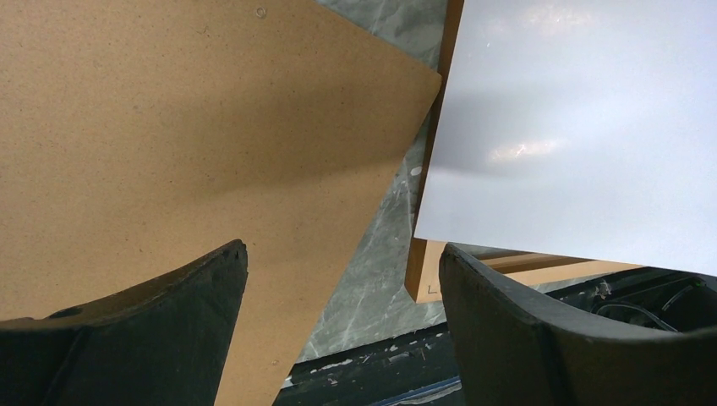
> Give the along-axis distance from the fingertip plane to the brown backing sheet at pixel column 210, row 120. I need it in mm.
55 millimeters
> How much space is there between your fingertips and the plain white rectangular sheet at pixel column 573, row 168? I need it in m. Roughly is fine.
0.13 meters
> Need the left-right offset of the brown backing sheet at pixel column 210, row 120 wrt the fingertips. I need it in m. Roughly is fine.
0.06 meters left
